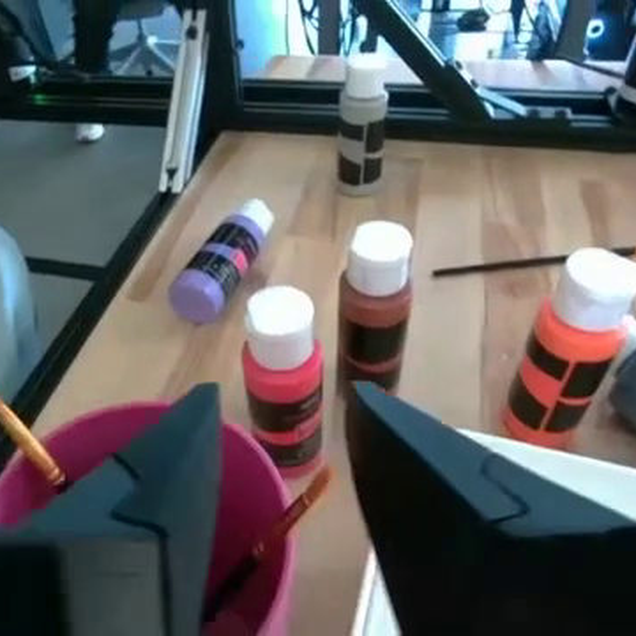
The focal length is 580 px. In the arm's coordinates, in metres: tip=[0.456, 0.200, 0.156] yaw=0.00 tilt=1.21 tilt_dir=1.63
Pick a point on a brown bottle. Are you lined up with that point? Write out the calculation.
Brown bottle: at (377, 304)
Going straight down, the gripper lands: below the image
Offset right in the image ~ 0.037 m
Offset up in the image ~ 0.124 m
Image right, in the arm's axes = (cos(yaw), sin(yaw)) = (cos(0.00), sin(0.00)) = (1.000, 0.000)
Image up, in the arm's axes = (-sin(yaw), cos(yaw)) = (0.000, 1.000)
Move = offset right * image right + offset up * image up = 0.037 * (1.000, 0.000) + 0.124 * (0.000, 1.000) = (0.037, 0.124) m
Target = tip + move = (0.456, 0.200) + (0.037, 0.124) = (0.493, 0.324) m
Length of the move = sqrt(0.037**2 + 0.124**2) = 0.129 m
Lined up (within 0.02 m)? 0.129 >= 0.02, so no
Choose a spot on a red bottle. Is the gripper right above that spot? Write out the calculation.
Red bottle: at (283, 375)
Going straight down, the gripper lands: below the image
Offset right in the image ~ -0.006 m
Offset up in the image ~ 0.085 m
Image right, in the arm's axes = (cos(yaw), sin(yaw)) = (cos(0.00), sin(0.00)) = (1.000, 0.000)
Image up, in the arm's axes = (-sin(yaw), cos(yaw)) = (0.000, 1.000)
Move = offset right * image right + offset up * image up = -0.006 * (1.000, 0.000) + 0.085 * (0.000, 1.000) = (-0.006, 0.085) m
Target = tip + move = (0.456, 0.200) + (-0.006, 0.085) = (0.450, 0.285) m
Length of the move = sqrt((-0.006)**2 + 0.085**2) = 0.085 m
Lined up (within 0.02 m)? 0.085 >= 0.02, so no
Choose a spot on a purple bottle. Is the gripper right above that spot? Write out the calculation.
Purple bottle: at (218, 262)
Going straight down, the gripper lands: below the image
Offset right in the image ~ -0.044 m
Offset up in the image ~ 0.216 m
Image right, in the arm's axes = (cos(yaw), sin(yaw)) = (cos(0.00), sin(0.00)) = (1.000, 0.000)
Image up, in the arm's axes = (-sin(yaw), cos(yaw)) = (0.000, 1.000)
Move = offset right * image right + offset up * image up = -0.044 * (1.000, 0.000) + 0.216 * (0.000, 1.000) = (-0.044, 0.216) m
Target = tip + move = (0.456, 0.200) + (-0.044, 0.216) = (0.412, 0.416) m
Length of the move = sqrt((-0.044)**2 + 0.216**2) = 0.220 m
Lined up (within 0.02 m)? 0.220 >= 0.02, so no
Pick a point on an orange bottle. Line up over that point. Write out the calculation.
Orange bottle: at (573, 347)
Going straight down, the gripper lands: below the image
Offset right in the image ~ 0.111 m
Offset up in the image ~ 0.096 m
Image right, in the arm's axes = (cos(yaw), sin(yaw)) = (cos(0.00), sin(0.00)) = (1.000, 0.000)
Image up, in the arm's axes = (-sin(yaw), cos(yaw)) = (0.000, 1.000)
Move = offset right * image right + offset up * image up = 0.111 * (1.000, 0.000) + 0.096 * (0.000, 1.000) = (0.111, 0.096) m
Target = tip + move = (0.456, 0.200) + (0.111, 0.096) = (0.567, 0.296) m
Length of the move = sqrt(0.111**2 + 0.096**2) = 0.147 m
Lined up before the move (within 0.02 m)? 0.147 >= 0.02, so no
